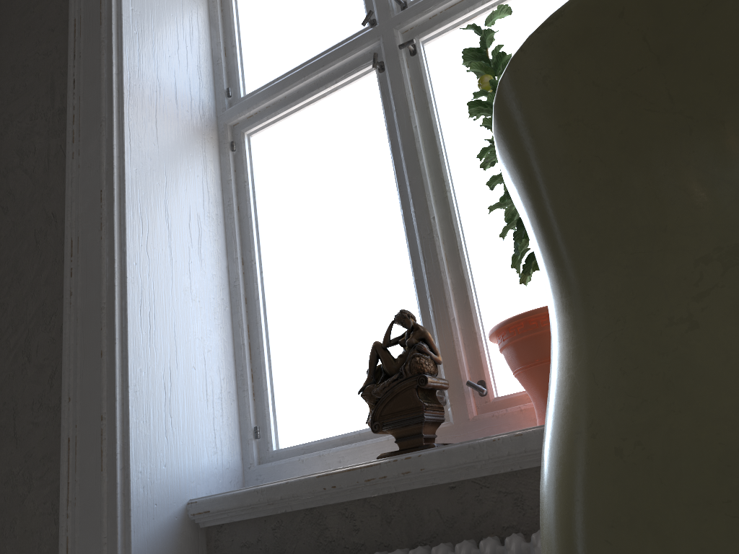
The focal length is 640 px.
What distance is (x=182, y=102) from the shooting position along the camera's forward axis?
2.02 meters

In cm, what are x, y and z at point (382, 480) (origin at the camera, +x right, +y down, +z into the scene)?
(-3, 42, 132)

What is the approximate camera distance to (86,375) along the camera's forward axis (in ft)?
5.18

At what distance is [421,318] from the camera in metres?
1.62

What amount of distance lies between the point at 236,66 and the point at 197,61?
0.13 metres

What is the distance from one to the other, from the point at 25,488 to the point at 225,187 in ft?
3.33

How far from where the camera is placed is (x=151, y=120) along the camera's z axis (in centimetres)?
188

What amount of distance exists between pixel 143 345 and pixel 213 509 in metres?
0.44

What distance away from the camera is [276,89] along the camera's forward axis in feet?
6.69

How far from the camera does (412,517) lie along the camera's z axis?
1.32 meters

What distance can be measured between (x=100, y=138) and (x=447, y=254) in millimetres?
1010

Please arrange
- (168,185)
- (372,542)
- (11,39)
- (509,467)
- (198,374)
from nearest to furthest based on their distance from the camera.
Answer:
(509,467)
(372,542)
(198,374)
(168,185)
(11,39)

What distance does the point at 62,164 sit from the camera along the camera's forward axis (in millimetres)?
1901

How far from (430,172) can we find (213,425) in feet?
2.95

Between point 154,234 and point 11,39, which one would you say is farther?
point 11,39

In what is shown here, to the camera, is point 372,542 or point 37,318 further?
point 37,318

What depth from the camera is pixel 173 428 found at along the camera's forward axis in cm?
161

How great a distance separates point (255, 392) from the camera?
6.05ft

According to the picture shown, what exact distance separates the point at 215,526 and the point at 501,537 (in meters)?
0.75

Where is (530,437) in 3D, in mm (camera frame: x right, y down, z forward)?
(245, 296, 1180)

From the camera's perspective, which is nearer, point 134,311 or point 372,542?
point 372,542

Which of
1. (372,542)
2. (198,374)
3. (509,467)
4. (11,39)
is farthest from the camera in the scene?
(11,39)

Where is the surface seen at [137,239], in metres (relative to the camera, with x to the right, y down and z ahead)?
(-0.69, -0.10, 1.69)
